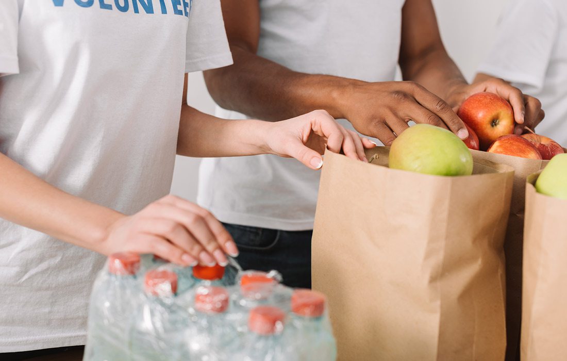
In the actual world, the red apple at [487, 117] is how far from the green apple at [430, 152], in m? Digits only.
0.315

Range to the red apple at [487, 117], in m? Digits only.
1.168

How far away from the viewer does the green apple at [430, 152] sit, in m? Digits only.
0.883

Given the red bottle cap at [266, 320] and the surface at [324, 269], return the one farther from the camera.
surface at [324, 269]

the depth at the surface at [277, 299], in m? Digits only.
0.764

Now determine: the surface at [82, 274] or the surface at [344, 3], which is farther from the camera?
surface at [344, 3]

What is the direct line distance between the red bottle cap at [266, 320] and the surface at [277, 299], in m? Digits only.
0.046

